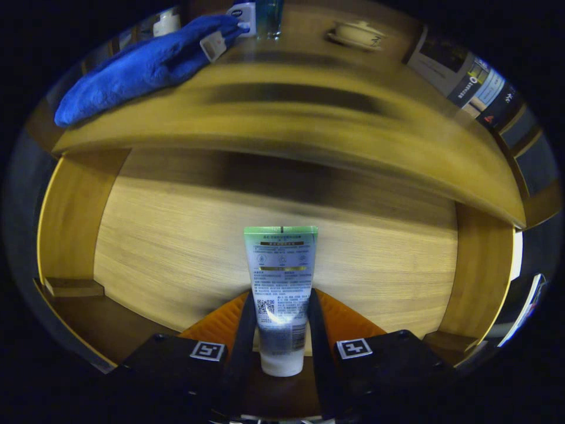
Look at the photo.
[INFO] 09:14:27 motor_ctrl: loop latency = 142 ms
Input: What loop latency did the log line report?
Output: The log line reported a loop latency of 142 ms.
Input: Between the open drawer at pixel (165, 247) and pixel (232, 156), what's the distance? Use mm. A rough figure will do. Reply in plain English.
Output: Straight line: 133 millimeters.
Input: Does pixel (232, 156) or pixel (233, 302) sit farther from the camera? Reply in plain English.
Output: The more distant is pixel (232, 156).
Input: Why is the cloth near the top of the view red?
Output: It isn't red; it's blue.
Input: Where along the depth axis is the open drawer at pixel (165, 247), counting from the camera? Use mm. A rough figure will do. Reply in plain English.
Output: That's 168 millimeters.
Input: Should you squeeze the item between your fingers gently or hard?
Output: Gently
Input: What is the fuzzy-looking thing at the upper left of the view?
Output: A blue cloth or towel
